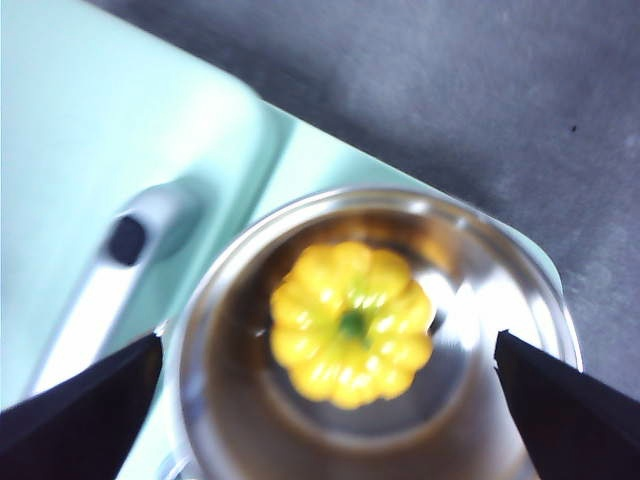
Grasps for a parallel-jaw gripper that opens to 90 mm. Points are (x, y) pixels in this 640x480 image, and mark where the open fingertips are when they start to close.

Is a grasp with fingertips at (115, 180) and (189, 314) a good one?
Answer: No

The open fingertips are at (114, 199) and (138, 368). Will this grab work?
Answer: Yes

